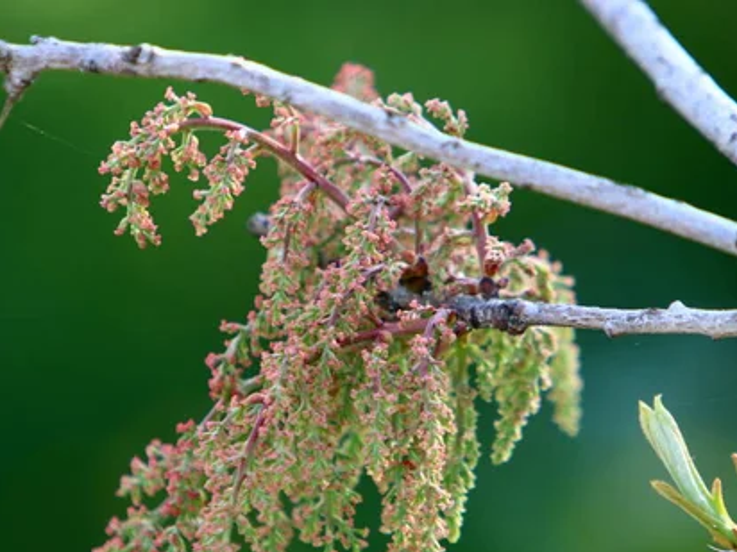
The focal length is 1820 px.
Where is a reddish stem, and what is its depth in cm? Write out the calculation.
Pixel: (274, 150)
Opposite edges: (192, 118), (347, 200)
Size in pixels = sqrt((347 - 192)^2 + (200 - 118)^2) = 175 px
Actual size: about 3.3 cm
Distance from the camera = focal length * actual size / size in pixels = 1820 * 3.3 / 175 = 34.3 cm
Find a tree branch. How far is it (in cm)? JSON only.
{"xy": [680, 318], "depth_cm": 28.8}
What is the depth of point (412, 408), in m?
0.319
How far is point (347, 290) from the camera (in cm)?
31.9
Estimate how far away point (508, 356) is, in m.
0.360
